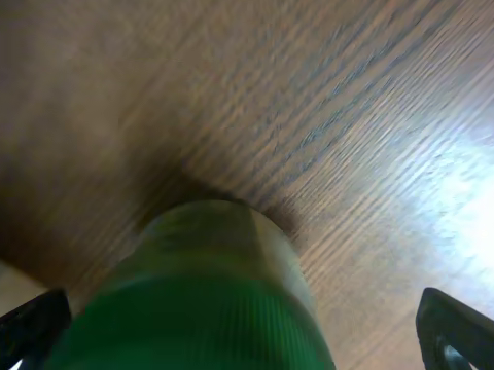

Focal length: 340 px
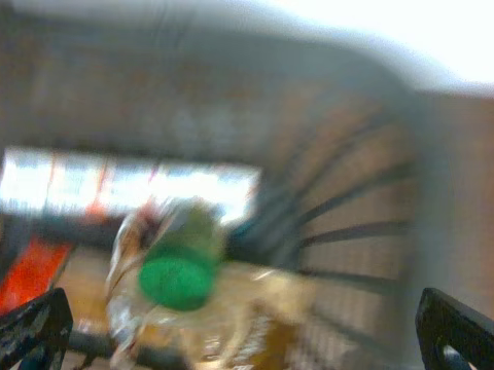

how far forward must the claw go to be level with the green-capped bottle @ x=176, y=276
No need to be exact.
The green-capped bottle @ x=176, y=276 lies ahead of the gripper tips, along the gripper axis, by 158 mm.
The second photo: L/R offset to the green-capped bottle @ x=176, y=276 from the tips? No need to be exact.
The sideways correction needed to align the end effector with the green-capped bottle @ x=176, y=276 is 62 mm to the left.
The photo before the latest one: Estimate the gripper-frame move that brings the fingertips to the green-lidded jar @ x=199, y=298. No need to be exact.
The TCP reaches the green-lidded jar @ x=199, y=298 after a tool-frame translation of 9 mm to the left, 25 mm up and 24 mm back.
